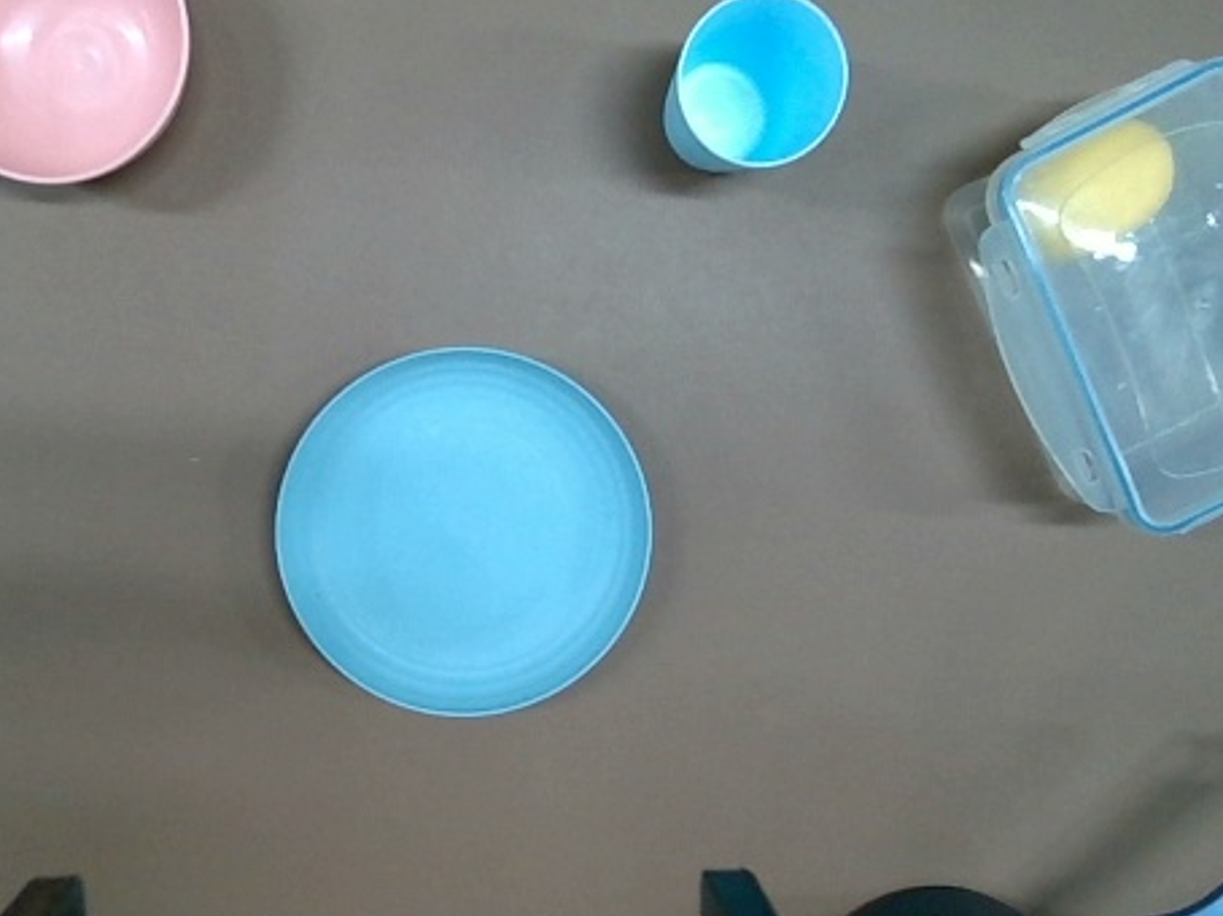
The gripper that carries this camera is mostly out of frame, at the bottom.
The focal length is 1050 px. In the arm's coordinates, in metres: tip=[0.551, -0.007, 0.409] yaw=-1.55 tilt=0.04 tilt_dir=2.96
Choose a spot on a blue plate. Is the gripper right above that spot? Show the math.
Blue plate: at (461, 532)
Spot straight below the gripper: (445, 505)
Gap right in the picture ≈ 0.010 m
Gap up in the picture ≈ -0.014 m
Picture right, in the arm's axes = (cos(yaw), sin(yaw)) = (cos(-1.55), sin(-1.55)) = (0.021, -1.000)
Picture up, in the arm's axes = (-sin(yaw), cos(yaw)) = (1.000, 0.021)
Move = gap right × picture right + gap up × picture up = 0.010 × (0.021, -1.000) + (-0.014) × (1.000, 0.021) = (-0.014, -0.010) m
New position = tip + move = (0.551, -0.007) + (-0.014, -0.010) = (0.537, -0.017) m
Length of the move = √((-0.014)² + (-0.010)²) = 0.017 m
Lined up (within 0.02 m)? 0.017 < 0.02, so yes
